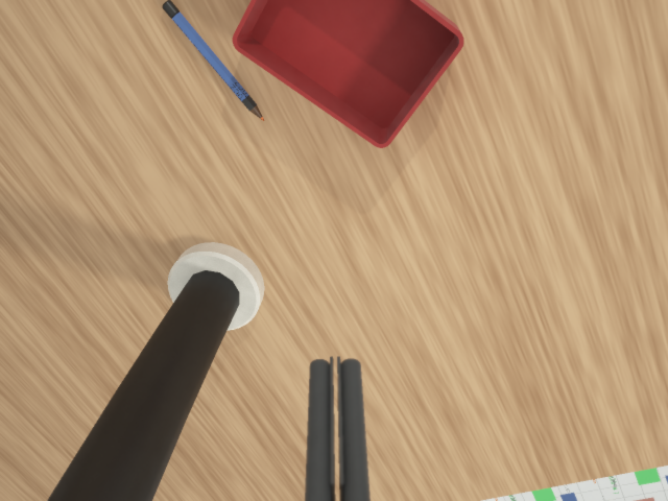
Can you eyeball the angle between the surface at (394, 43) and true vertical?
approximately 90 deg

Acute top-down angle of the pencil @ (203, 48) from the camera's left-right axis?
approximately 51 deg

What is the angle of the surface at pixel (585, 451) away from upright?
approximately 90 deg

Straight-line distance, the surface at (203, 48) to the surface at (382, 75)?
approximately 13.7cm

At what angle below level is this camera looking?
approximately 60 deg

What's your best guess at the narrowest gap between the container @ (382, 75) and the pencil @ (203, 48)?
approximately 2.8cm

